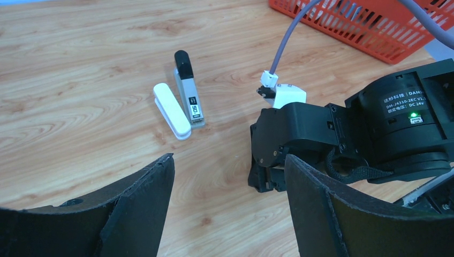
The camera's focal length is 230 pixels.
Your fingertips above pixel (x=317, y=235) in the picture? Yes.
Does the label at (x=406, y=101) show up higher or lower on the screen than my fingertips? The label at (x=406, y=101) is higher in the camera image.
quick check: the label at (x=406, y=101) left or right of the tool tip Compared with the jaws, the label at (x=406, y=101) is off to the right.
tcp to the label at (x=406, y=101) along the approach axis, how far The remaining forward travel before the fingers are even with the label at (x=406, y=101) is 48 millimeters.
